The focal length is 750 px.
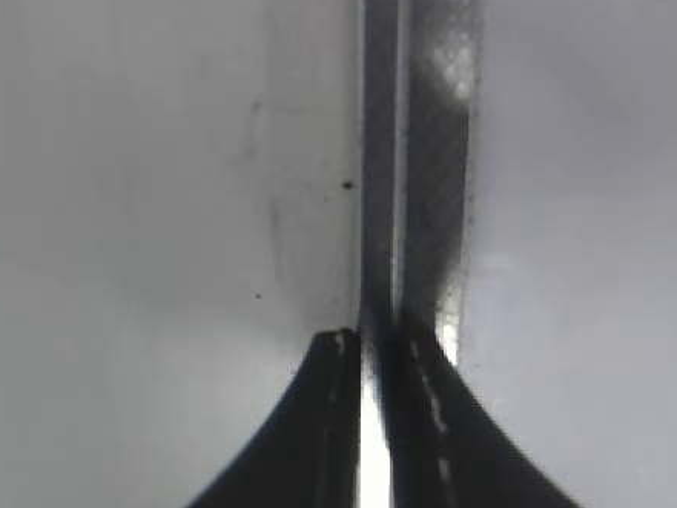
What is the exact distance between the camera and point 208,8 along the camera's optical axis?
0.117 metres

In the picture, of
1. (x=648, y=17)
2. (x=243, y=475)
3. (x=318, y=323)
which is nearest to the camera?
(x=243, y=475)

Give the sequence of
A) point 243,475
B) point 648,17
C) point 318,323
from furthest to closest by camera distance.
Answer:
point 318,323
point 648,17
point 243,475

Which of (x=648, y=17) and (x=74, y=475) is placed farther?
(x=74, y=475)

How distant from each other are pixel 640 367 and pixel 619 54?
0.060 meters

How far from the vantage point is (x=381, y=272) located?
0.134m

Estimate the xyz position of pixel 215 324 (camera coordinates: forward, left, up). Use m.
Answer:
(0.141, 0.023, -0.013)

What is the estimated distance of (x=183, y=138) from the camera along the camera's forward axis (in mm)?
126

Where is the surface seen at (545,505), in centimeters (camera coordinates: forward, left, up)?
(7.5, -2.0, -2.4)

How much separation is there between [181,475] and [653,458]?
9.3 centimetres

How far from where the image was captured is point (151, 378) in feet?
0.475

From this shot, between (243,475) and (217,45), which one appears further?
(217,45)

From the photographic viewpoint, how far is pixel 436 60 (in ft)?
0.391

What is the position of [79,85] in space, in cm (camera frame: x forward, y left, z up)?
(12.1, 4.2, 2.7)

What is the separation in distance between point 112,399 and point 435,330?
0.062m

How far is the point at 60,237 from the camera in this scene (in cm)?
13.2

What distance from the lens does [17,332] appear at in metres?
0.139

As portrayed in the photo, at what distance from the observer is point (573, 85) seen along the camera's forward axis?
12.2 cm

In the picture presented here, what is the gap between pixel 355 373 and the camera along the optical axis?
0.339ft

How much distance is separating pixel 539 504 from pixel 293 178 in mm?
71

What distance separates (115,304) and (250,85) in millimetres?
48

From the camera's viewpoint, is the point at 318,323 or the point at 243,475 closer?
the point at 243,475

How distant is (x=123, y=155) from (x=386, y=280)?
1.97 inches
